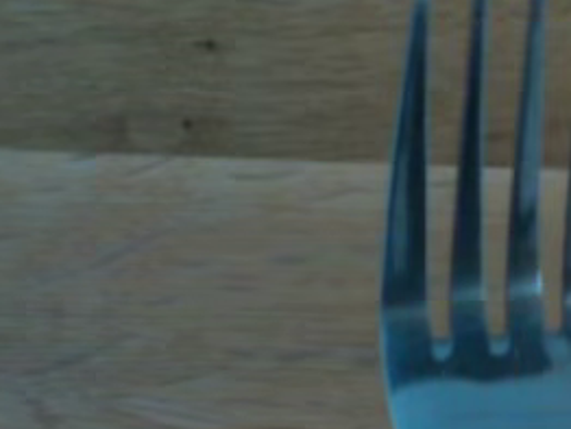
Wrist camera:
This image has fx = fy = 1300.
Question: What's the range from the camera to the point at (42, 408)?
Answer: Approximately 0.264 meters.

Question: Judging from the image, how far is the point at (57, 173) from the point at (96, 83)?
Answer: Approximately 0.021 meters.

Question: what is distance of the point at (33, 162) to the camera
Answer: Approximately 0.279 meters.

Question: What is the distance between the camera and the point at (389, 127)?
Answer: Approximately 0.274 meters.

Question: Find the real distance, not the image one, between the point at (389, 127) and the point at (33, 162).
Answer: Approximately 0.076 meters.

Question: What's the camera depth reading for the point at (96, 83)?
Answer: Approximately 0.282 meters.

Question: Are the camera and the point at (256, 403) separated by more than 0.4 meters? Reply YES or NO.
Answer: NO.

